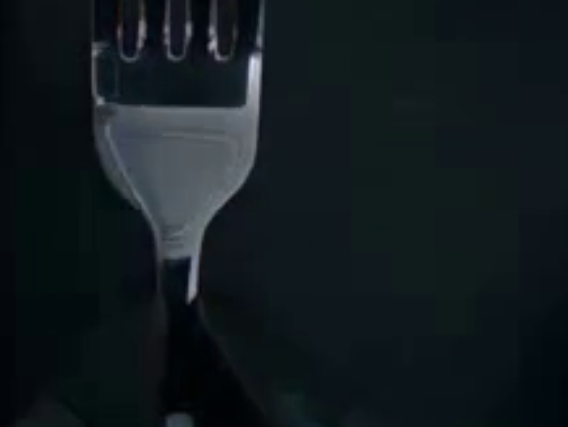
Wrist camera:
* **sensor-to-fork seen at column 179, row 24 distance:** 10.6 cm
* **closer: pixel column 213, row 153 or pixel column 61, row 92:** Pixel column 213, row 153
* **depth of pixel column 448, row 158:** 17.6 cm
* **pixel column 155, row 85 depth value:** 10.4 cm
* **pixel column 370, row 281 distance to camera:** 17.0 cm
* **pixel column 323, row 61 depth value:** 16.4 cm
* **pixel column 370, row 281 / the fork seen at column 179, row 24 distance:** 7.9 cm
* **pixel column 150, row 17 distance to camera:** 10.6 cm
